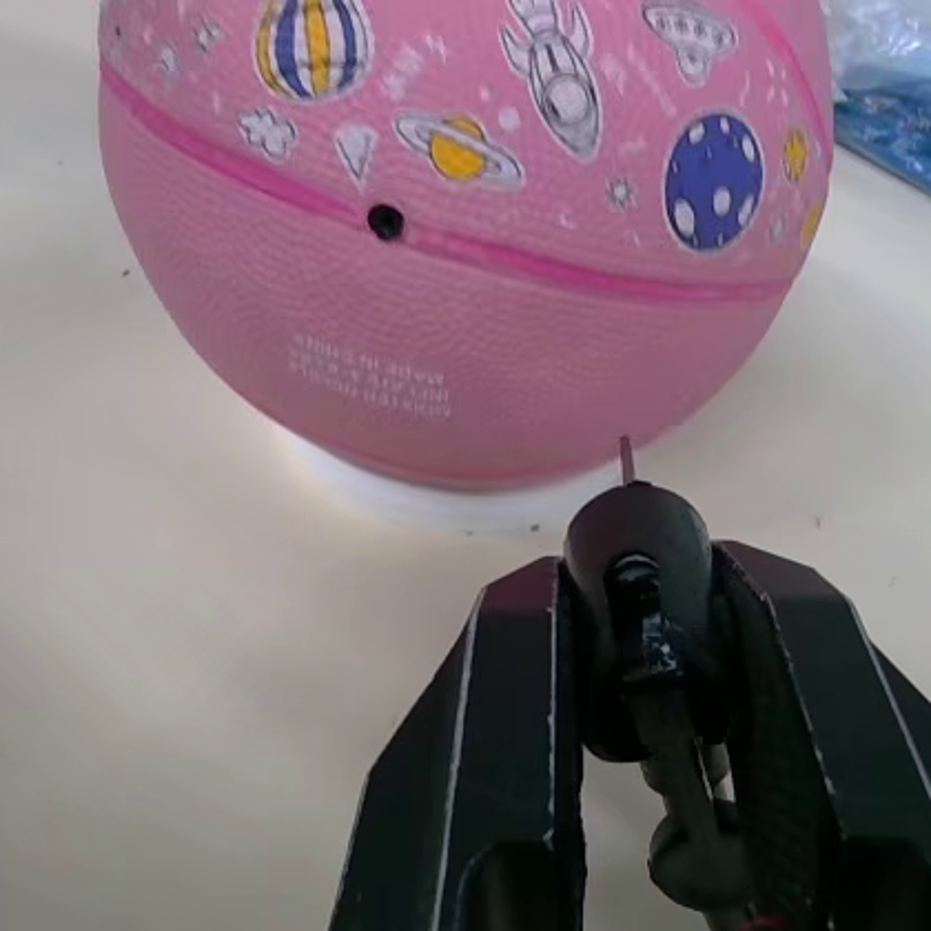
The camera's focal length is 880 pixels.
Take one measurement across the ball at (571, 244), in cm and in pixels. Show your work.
True span ≈ 14.1 cm
Edge pixels: (131, 244), (810, 244)
Span in the image = 810 - 131 = 679 px
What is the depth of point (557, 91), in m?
0.140
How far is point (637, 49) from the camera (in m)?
0.143
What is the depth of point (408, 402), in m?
0.170
